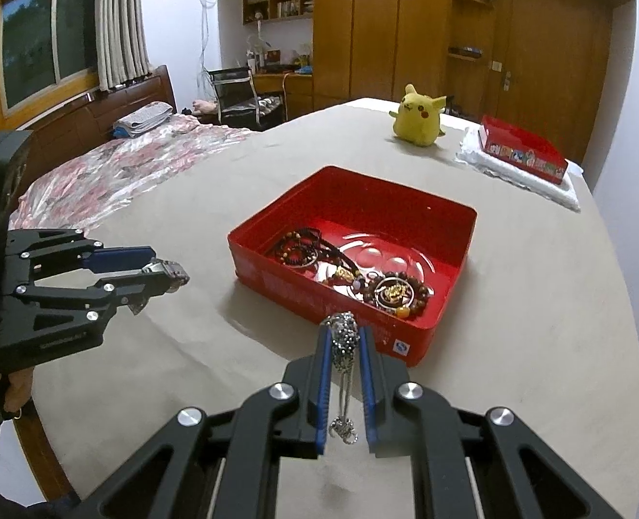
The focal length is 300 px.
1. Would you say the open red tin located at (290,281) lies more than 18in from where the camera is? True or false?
False
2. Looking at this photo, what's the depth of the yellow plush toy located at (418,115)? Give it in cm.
66cm.
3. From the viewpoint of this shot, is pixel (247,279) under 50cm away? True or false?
True
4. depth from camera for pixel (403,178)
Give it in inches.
I'd say 23in.
